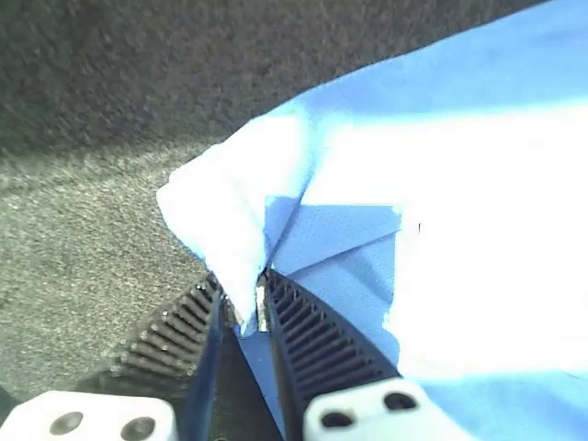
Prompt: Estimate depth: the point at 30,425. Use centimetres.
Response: approx. 6.8 centimetres

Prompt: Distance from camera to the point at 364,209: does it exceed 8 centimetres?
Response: yes

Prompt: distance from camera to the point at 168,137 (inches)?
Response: approx. 4.9 inches

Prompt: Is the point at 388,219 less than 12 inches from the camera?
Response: yes

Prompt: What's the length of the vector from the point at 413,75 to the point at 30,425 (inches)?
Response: approx. 4.7 inches

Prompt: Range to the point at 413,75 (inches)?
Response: approx. 4.7 inches

